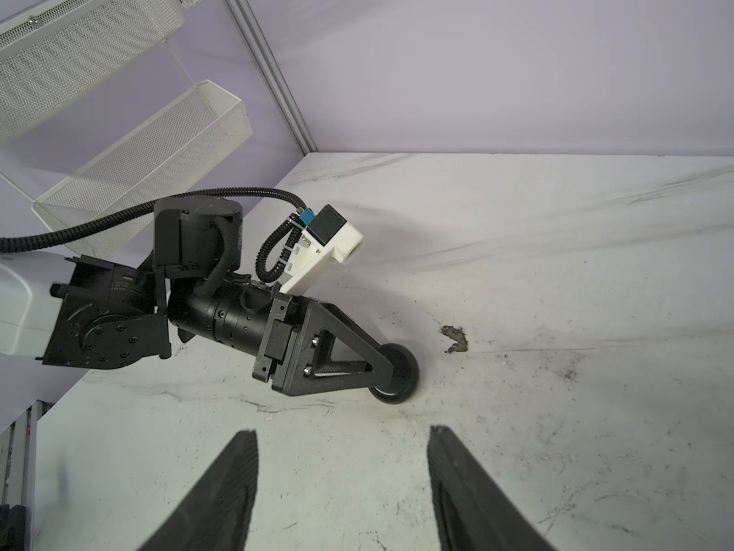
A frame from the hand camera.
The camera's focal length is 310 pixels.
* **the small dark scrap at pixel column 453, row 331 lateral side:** right
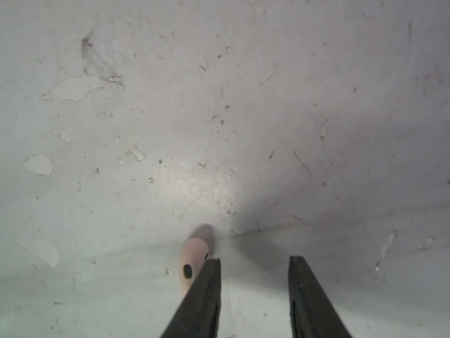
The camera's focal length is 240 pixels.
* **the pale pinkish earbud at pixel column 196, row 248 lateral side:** left
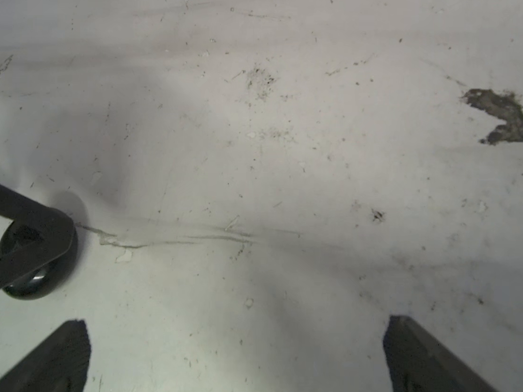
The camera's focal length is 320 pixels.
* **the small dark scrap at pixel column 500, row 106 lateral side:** right
